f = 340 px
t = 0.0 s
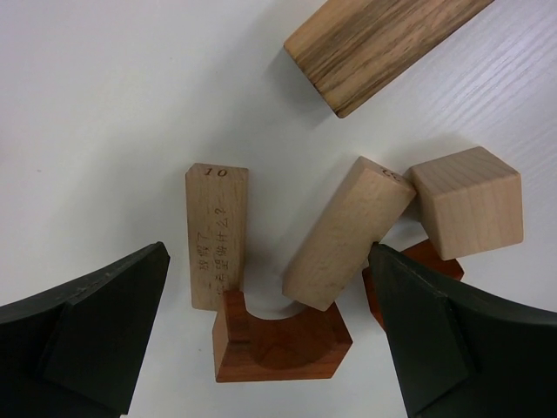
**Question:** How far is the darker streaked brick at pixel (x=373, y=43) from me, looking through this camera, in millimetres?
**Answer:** 98 mm.

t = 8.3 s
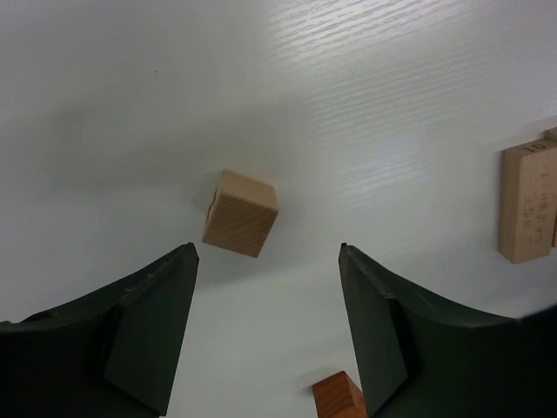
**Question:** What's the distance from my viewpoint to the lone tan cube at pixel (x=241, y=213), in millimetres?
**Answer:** 162 mm.

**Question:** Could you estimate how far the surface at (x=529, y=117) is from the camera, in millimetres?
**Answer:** 184 mm.

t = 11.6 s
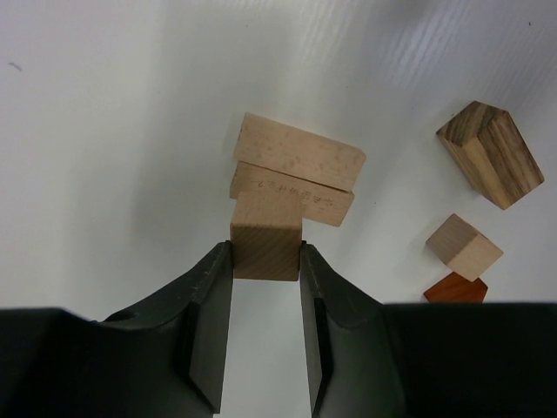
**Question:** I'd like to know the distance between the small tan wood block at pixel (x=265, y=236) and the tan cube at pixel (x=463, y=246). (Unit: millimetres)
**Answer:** 154 mm.

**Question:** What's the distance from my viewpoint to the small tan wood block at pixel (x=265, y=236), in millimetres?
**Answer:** 141 mm.

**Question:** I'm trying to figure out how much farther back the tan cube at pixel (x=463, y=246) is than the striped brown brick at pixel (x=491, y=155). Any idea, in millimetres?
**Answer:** 32 mm.

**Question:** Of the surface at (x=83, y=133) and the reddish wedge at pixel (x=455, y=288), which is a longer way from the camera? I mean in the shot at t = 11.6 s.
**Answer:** The reddish wedge at pixel (x=455, y=288).

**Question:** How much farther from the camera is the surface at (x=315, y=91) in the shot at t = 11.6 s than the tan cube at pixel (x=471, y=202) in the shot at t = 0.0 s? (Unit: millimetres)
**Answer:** 74 mm.

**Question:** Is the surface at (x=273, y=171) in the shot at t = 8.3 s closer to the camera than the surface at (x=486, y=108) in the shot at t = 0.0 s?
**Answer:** No.

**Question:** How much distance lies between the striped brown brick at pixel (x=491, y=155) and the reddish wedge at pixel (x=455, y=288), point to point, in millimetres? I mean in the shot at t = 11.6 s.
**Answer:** 116 mm.

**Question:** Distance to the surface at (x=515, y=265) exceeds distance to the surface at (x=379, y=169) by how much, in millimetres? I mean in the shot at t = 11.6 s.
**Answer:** 56 mm.

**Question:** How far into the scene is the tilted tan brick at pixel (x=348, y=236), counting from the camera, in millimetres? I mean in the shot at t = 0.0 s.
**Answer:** 148 mm.

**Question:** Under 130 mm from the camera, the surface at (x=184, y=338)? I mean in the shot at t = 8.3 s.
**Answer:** No.

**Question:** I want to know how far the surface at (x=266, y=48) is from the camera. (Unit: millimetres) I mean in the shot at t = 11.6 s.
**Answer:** 180 mm.

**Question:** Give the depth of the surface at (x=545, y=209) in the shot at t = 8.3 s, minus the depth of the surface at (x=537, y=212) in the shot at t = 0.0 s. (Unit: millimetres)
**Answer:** 46 mm.

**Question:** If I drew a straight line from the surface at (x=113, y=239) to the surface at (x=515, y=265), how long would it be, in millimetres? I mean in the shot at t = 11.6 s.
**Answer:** 309 mm.

